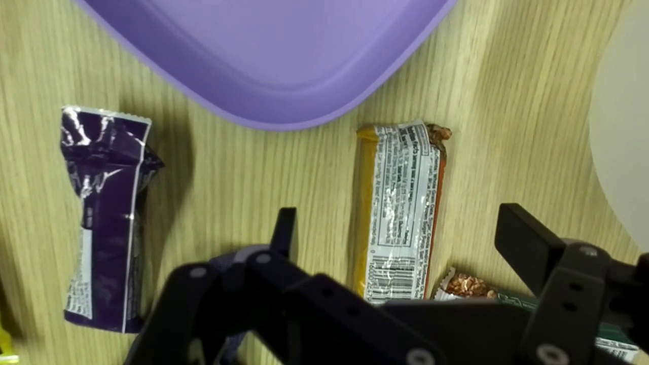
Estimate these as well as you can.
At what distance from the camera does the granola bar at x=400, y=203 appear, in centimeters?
19.3 centimeters
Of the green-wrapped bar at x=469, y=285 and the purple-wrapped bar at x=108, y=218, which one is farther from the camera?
The green-wrapped bar
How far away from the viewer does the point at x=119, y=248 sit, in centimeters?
19.3 centimeters
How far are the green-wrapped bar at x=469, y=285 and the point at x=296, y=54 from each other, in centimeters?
16.6 centimeters
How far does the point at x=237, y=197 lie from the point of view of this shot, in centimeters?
21.9 centimeters
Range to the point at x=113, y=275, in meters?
0.200 meters
